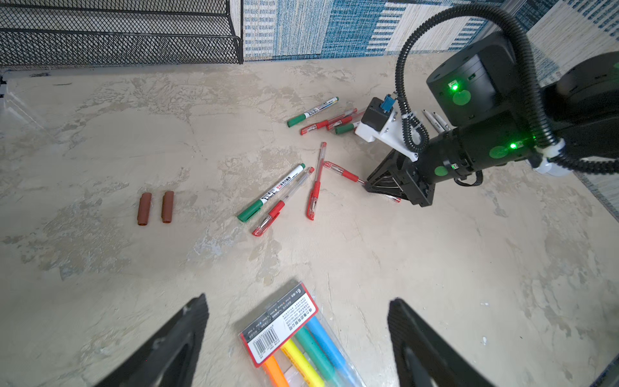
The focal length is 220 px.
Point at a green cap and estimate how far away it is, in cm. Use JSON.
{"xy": [246, 215], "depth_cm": 31.8}
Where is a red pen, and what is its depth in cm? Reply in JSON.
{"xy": [323, 147], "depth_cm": 40.9}
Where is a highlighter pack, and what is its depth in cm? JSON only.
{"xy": [293, 347], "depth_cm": 25.5}
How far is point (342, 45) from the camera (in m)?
0.564
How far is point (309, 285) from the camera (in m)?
0.302
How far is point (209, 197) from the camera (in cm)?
33.0
